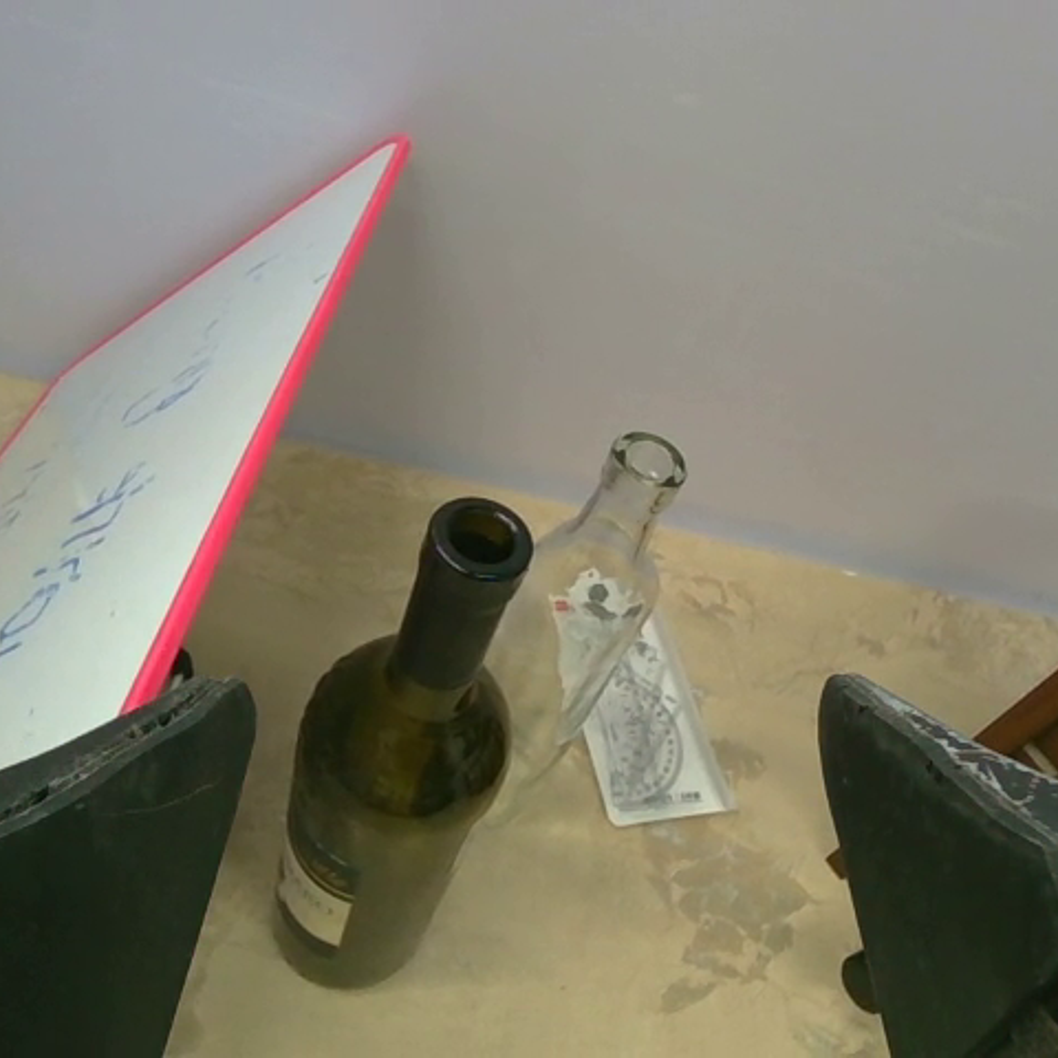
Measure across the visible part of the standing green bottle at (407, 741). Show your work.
True span ≈ 7.0 cm
Opposite edges: (301, 729), (507, 754)
Span in pixels = √((507 − 301)² + (754 − 729)²) = 208 px
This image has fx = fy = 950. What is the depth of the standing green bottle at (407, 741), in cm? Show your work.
Depth = focal length × true span ÷ span in pixels = 950 × 7.0 ÷ 208 = 32.0 cm
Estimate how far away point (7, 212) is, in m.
0.534
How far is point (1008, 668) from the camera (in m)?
0.720
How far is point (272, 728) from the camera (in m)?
0.513
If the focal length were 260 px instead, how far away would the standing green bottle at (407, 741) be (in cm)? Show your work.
Depth = focal length × true span ÷ span in pixels = 260 × 7.0 ÷ 208 = 8.8 cm
